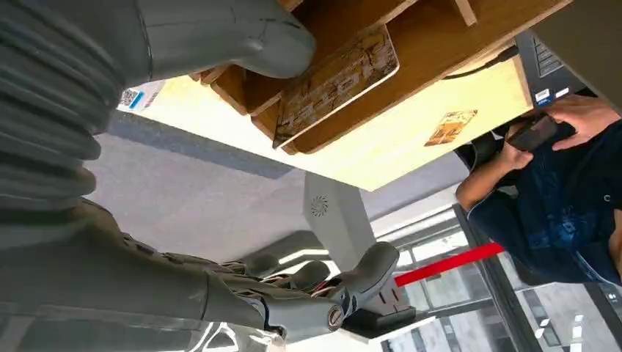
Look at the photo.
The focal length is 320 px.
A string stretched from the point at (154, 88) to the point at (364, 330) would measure 36.7in.
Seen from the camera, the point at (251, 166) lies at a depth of 73.6in.
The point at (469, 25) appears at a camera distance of 5.0in.
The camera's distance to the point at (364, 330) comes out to 37.8in.
